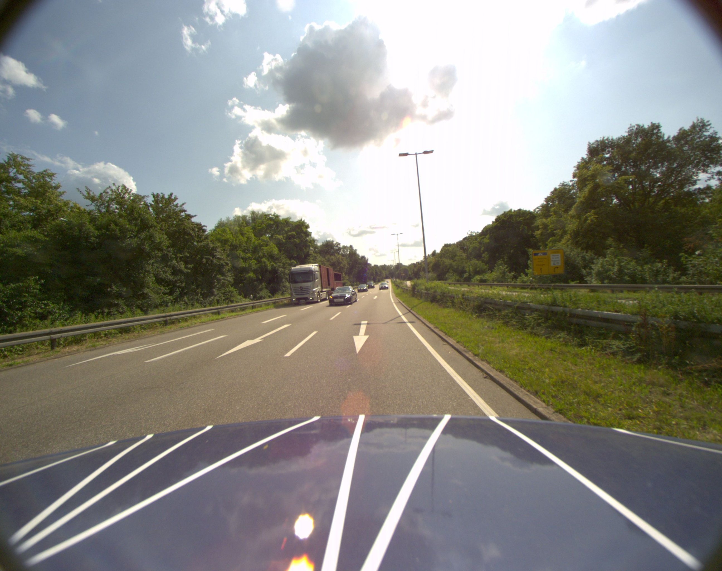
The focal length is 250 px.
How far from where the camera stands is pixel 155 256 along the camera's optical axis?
51.3ft

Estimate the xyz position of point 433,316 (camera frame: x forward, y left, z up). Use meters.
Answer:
(10.49, -2.93, -1.15)

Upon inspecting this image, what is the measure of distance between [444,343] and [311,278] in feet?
65.9

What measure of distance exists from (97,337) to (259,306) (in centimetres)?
1264

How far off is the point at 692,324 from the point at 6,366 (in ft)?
45.3

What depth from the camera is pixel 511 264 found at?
57674 mm

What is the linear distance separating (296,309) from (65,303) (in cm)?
1198

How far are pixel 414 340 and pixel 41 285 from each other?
14.2 m

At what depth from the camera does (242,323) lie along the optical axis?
13275 mm

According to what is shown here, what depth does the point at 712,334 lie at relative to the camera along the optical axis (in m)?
2.99

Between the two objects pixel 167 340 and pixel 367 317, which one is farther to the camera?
pixel 367 317

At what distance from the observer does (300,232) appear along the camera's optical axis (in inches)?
1690

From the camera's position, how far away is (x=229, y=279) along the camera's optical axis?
22.2 metres

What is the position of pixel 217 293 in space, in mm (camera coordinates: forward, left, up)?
(20500, 11703, -379)

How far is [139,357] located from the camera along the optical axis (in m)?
7.05

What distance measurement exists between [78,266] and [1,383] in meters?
8.48

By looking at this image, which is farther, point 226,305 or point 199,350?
point 226,305

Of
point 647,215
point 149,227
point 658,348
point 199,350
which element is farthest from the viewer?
point 647,215

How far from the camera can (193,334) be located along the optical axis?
10.8 m

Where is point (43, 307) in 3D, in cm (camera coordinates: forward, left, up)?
(980, 1235, -74)

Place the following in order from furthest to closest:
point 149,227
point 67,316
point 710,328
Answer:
point 149,227 → point 67,316 → point 710,328

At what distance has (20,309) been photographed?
9.17m

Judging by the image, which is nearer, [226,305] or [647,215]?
[226,305]
